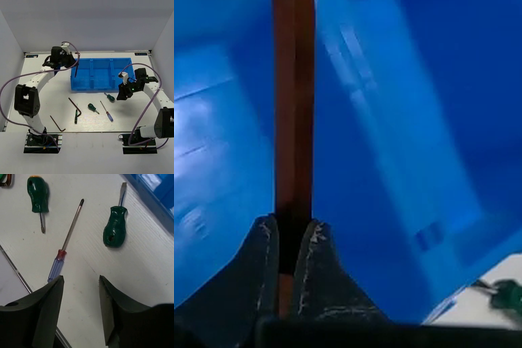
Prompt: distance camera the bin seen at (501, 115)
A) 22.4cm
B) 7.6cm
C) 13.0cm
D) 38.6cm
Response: D) 38.6cm

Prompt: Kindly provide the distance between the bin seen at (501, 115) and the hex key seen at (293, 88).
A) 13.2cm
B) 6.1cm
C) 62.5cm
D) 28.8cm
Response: D) 28.8cm

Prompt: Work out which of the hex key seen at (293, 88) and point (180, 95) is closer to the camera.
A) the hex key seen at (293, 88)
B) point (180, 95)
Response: A) the hex key seen at (293, 88)

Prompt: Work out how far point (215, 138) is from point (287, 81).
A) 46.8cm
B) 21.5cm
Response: B) 21.5cm

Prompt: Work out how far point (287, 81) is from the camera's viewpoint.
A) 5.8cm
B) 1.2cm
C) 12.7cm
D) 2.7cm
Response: C) 12.7cm

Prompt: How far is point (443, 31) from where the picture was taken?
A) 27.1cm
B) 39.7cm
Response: B) 39.7cm

